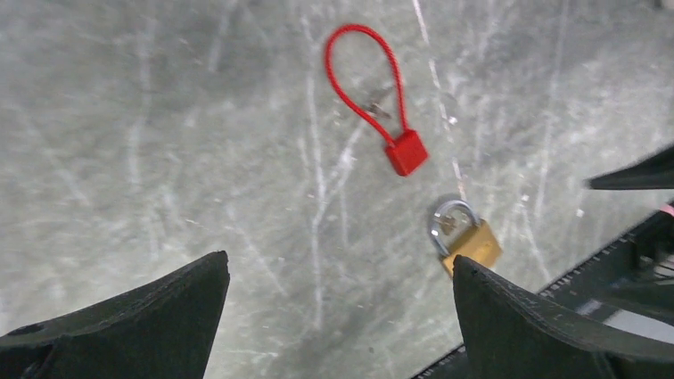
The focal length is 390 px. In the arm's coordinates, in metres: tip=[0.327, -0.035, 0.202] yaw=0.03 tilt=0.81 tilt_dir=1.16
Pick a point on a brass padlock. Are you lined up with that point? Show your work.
Brass padlock: at (463, 236)
Where the gripper would land if lowered straight down: (256, 199)
Error right in the picture: about 0.220 m
Error up in the picture: about -0.051 m
Picture right, in the arm's axes = (cos(yaw), sin(yaw)) = (cos(0.03), sin(0.03)) = (1.000, 0.030)
Picture up, in the arm's axes = (-sin(yaw), cos(yaw)) = (-0.030, 1.000)
Move = error right * picture right + error up * picture up = 0.220 * (1.000, 0.030) + (-0.051) * (-0.030, 1.000) = (0.222, -0.044) m
New position = tip + move = (0.327, -0.035) + (0.222, -0.044) = (0.549, -0.079) m
Length of the move = sqrt(0.222^2 + (-0.044)^2) = 0.226 m
Lined up (within 0.02 m)? 0.226 >= 0.02, so no
